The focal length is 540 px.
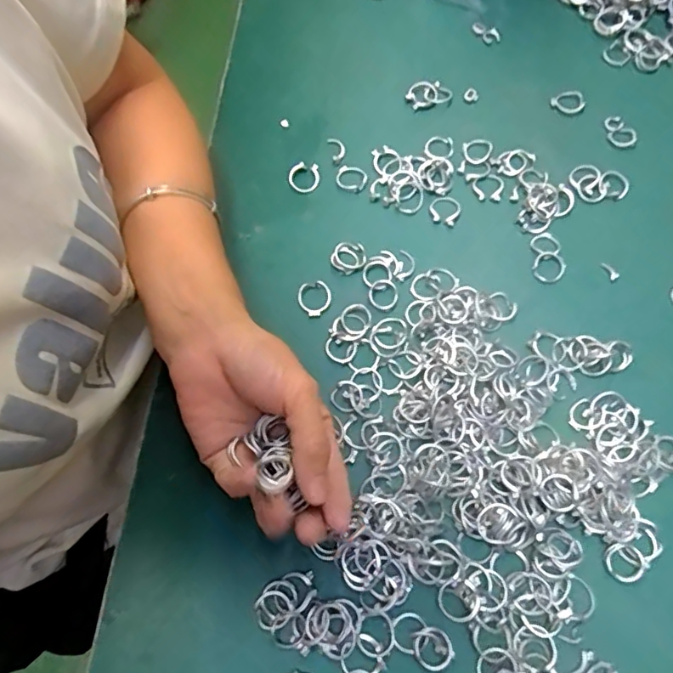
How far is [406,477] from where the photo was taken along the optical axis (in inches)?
12.50

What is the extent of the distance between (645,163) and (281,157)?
27.5 cm

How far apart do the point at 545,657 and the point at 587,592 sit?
4.2cm

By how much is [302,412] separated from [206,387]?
53mm

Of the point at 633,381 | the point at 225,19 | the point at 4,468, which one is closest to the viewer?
the point at 4,468

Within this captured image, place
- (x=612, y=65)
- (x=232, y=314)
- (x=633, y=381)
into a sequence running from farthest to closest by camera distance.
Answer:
(x=612, y=65) > (x=633, y=381) > (x=232, y=314)

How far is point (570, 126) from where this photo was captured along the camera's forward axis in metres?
0.42

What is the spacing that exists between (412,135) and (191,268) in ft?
0.72

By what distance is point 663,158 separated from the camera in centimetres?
41.0

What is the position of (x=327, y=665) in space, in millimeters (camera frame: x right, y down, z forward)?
(-5, 171, 281)

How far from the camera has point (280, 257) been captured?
37.8 centimetres

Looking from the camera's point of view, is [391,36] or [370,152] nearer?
[370,152]

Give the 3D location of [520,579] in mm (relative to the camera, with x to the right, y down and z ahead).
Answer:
(100, 132, 294)

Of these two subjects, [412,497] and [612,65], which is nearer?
[412,497]

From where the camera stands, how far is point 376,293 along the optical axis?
0.36 m

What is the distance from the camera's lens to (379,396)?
0.34 m

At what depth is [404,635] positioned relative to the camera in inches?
11.41

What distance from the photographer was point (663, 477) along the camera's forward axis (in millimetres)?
318

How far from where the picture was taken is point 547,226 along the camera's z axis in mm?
387

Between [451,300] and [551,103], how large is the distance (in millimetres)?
201

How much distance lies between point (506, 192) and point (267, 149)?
184 mm

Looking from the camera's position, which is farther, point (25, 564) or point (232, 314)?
point (25, 564)

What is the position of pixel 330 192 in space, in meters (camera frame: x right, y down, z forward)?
(-0.004, -0.106, 0.399)
